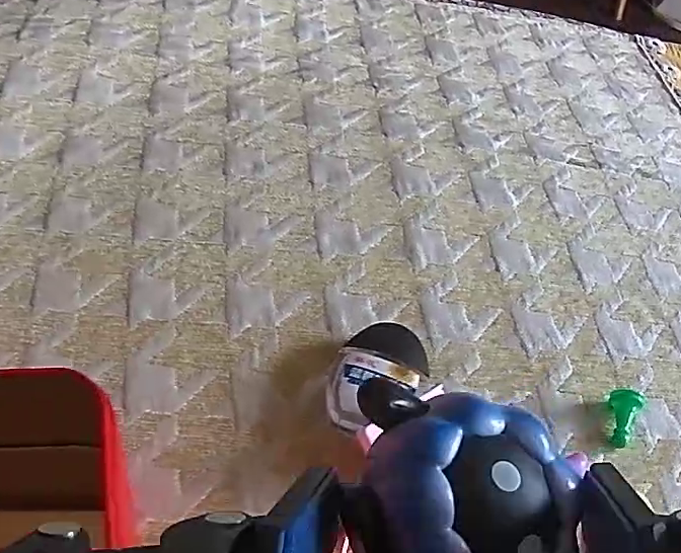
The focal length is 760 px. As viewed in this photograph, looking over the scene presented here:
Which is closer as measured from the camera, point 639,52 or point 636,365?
point 636,365

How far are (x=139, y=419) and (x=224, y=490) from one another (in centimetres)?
4.4

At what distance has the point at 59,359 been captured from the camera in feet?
0.963

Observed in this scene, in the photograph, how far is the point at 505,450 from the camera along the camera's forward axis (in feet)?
0.423

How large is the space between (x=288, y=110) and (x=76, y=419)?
233 millimetres

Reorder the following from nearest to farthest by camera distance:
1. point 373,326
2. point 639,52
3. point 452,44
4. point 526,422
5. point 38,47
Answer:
point 526,422
point 373,326
point 38,47
point 452,44
point 639,52

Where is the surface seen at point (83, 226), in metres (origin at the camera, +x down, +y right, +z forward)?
(-0.023, -0.120, 0.340)

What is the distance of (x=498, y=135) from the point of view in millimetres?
430

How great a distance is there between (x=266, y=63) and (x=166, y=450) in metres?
0.252

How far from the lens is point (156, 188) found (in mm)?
362

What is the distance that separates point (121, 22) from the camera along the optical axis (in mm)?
426

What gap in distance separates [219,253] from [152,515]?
12.7 centimetres

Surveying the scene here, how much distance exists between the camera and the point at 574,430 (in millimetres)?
307

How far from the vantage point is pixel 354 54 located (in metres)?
0.463

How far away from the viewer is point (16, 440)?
24.2cm

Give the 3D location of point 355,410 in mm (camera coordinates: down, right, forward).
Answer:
(51, 5, 286)

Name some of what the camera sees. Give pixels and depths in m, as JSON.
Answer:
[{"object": "quilted tabletop", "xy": [269, 192], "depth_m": 0.371}]
